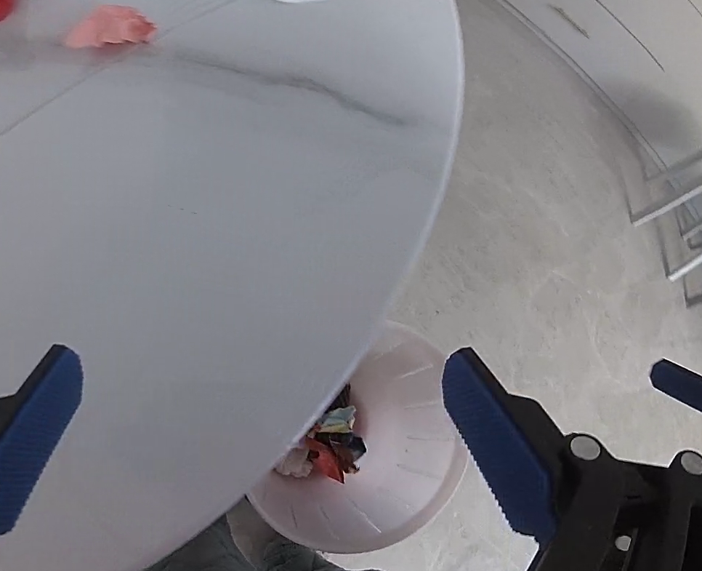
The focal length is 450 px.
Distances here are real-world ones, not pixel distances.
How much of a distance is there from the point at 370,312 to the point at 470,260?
0.980 m

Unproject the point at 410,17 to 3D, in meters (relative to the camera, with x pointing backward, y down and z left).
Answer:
(-0.309, -0.209, -0.057)

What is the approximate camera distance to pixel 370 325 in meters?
0.231

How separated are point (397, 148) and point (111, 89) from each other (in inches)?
7.13

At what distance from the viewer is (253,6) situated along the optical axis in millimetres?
270

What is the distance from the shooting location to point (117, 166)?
21.2 centimetres

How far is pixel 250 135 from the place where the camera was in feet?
0.787

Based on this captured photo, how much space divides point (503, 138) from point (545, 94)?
1.217ft

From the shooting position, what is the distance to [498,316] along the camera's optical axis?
1140 mm

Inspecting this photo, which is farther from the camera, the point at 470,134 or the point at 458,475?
the point at 470,134

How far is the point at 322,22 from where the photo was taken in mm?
282

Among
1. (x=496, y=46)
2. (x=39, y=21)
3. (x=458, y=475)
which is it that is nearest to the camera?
(x=39, y=21)

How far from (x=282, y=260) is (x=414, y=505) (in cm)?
36.8

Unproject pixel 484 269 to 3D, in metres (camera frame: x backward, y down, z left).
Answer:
(-1.164, -0.036, -0.359)

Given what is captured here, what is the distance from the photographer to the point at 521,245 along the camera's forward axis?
1.226 m

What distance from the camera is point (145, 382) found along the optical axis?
0.627 feet

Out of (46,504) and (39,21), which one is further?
(39,21)

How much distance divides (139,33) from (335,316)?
0.211m

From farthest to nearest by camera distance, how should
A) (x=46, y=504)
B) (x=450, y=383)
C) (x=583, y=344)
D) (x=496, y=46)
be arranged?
(x=496, y=46) > (x=583, y=344) > (x=46, y=504) > (x=450, y=383)

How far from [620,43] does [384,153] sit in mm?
1734

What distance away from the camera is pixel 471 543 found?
967 mm

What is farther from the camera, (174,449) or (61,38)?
(61,38)

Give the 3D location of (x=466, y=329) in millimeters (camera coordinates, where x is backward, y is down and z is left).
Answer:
(-1101, 112, -292)
